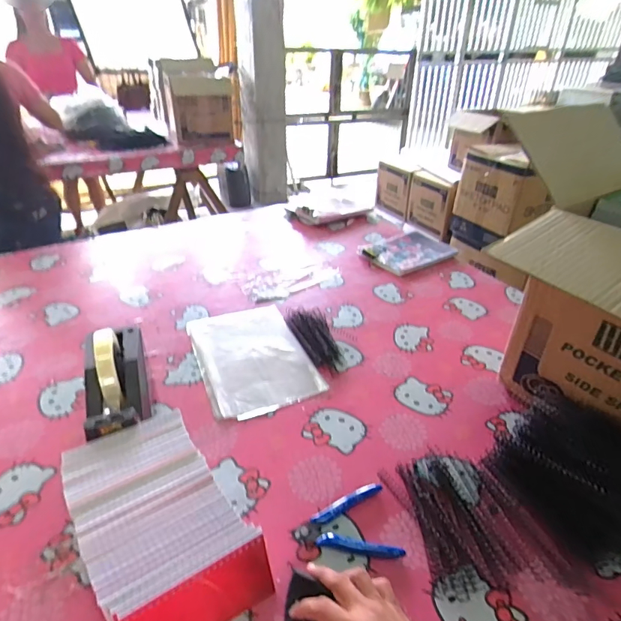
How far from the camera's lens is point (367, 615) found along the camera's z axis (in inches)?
14.47

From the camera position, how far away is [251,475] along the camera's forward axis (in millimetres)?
541

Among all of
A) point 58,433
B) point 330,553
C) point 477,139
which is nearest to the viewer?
point 330,553

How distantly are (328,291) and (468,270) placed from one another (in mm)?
353

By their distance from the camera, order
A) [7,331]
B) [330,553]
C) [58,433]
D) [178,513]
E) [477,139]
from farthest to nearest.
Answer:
[477,139] > [7,331] > [58,433] > [330,553] > [178,513]

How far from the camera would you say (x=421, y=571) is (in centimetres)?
44.9

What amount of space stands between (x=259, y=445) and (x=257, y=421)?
4.0 centimetres

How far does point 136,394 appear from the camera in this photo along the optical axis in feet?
1.827

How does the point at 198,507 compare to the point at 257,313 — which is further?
the point at 257,313

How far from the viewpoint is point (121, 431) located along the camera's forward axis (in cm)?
49.6

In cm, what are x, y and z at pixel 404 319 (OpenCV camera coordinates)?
(18.6, 1.9, 84.1)

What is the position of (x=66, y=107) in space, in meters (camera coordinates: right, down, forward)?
(-1.147, -0.953, 1.998)

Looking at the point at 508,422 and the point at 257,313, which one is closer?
the point at 508,422

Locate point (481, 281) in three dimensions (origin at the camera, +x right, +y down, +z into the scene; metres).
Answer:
(0.391, -0.066, 0.970)

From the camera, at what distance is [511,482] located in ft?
1.710

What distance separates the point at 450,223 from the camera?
2080 mm

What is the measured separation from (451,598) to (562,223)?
427 millimetres

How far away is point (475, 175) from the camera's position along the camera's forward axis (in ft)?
6.018

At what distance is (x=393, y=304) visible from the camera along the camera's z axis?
0.890 metres

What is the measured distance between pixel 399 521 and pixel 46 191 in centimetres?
162.3

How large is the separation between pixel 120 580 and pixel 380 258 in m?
0.833

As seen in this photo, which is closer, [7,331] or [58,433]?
[58,433]

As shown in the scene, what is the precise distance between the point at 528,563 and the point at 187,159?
195.8 centimetres
